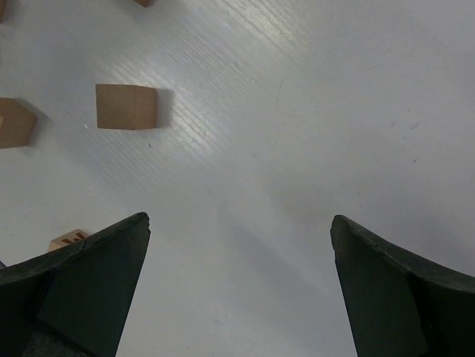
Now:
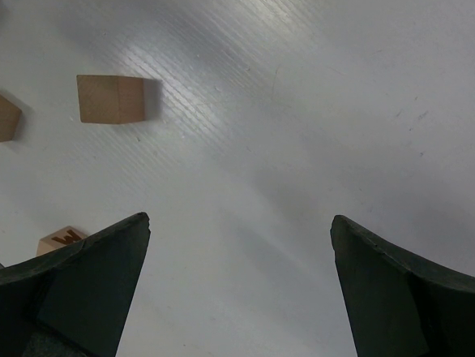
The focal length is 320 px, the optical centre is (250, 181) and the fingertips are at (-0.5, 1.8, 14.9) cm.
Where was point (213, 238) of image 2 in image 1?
[217, 242]
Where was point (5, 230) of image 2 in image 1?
[14, 233]
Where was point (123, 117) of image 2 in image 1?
[137, 123]
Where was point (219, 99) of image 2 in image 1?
[227, 108]
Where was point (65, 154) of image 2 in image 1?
[77, 159]
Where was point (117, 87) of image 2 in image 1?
[133, 95]
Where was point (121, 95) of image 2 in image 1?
[136, 103]
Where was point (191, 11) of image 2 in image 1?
[203, 28]
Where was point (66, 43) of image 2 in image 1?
[85, 55]
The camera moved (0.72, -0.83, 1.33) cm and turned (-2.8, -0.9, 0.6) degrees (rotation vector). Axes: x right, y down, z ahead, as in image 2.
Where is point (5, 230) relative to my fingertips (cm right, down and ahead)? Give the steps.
In image 1: (14, 233)
Lens distortion: small
Without the rotation = (14, 233) rotated by (2.8, 0.9, -0.6) degrees = (24, 219)
Parallax in x = 24 − 5 = 19 px
Pixels from centre = 24 − 250 = -226 px
Depth = (focal length × move right − pixels from centre × move ahead) / parallax = (320 × 0.72 − (-226) × 1.33) / 19 = (230.4 − (-300.58)) / 19 = 530.98 / 19 = 27.9 cm
Right of the camera ≈ -21.7 cm
Down from the camera ≈ 4.3 cm
From the fingertips = (right, down, depth) − fingertips = (-21.7, 4.3, 27.9) − (-0.5, 1.8, 14.9) = (-21.2, 2.5, 13.0) cm
Between the fingers? no
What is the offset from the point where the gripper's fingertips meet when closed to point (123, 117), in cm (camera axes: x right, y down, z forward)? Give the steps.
In image 1: (137, 123)
Lens distortion: small
Without the rotation = (137, 123) rotated by (2.8, 0.9, -0.6) degrees = (141, 108)
Parallax in x = 141 − 123 = 18 px
Pixels from centre = 141 − 250 = -109 px
Depth = (focal length × move right − pixels from centre × move ahead) / parallax = (320 × 0.72 − (-109) × 1.33) / 18 = (230.4 − (-144.97)) / 18 = 375.37 / 18 = 20.9 cm
Right of the camera = (x − centre x) × depth / focal length = (123 − 250) × 20.9 / 320 = -8.3 cm
Down from the camera = (y − centre y) × depth / focal length = (117 − 181) × 20.9 / 320 = -4.2 cm
From the fingertips = (right, down, depth) − fingertips = (-8.3, -4.2, 20.9) − (-0.5, 1.8, 14.9) = (-7.8, -6.0, 6.0) cm
Between the fingers? no
